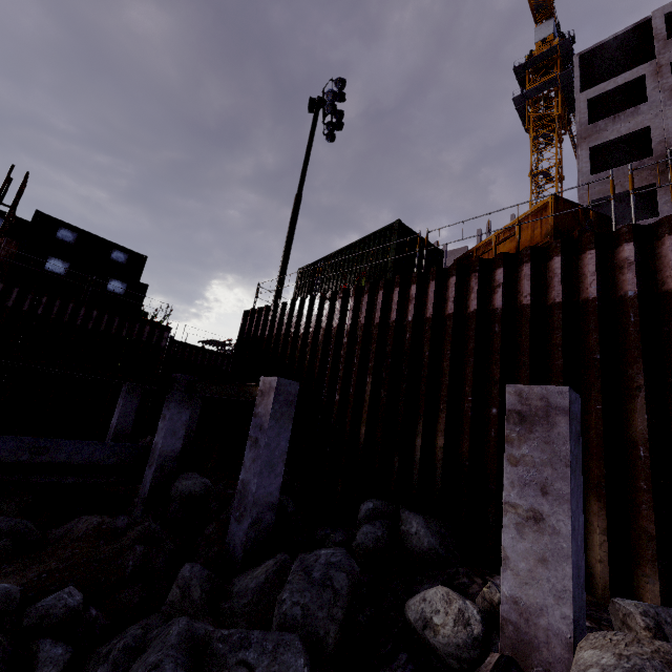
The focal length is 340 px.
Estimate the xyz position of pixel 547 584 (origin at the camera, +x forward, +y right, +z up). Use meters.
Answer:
(3.14, 1.98, -2.32)

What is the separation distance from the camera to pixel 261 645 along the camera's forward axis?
11.1ft

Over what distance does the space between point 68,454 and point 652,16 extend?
3867 cm

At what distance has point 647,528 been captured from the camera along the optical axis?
14.7ft

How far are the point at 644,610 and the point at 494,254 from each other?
25.3ft

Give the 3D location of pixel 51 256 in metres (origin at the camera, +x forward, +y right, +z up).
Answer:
(17.80, -15.04, 4.20)

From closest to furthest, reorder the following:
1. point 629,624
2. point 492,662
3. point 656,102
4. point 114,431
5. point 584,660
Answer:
point 584,660
point 629,624
point 492,662
point 114,431
point 656,102

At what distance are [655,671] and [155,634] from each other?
16.6ft

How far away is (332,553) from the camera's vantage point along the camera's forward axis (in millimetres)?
4895

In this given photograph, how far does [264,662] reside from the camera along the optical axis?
3.30 metres

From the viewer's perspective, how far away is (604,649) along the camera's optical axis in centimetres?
252

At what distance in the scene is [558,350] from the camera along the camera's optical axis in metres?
5.77

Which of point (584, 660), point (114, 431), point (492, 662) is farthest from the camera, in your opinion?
point (114, 431)

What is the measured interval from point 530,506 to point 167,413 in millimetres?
9812

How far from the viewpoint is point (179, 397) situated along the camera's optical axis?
10.3 metres

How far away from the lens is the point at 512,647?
3.18m

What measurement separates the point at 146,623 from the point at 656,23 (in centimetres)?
3684

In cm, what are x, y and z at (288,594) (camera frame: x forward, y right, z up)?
(421, -60, -325)

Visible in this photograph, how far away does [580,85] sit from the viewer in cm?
2373

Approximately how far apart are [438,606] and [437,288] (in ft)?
19.6

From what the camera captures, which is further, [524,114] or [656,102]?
[524,114]

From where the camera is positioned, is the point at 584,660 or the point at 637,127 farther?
the point at 637,127

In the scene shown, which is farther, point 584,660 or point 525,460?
point 525,460
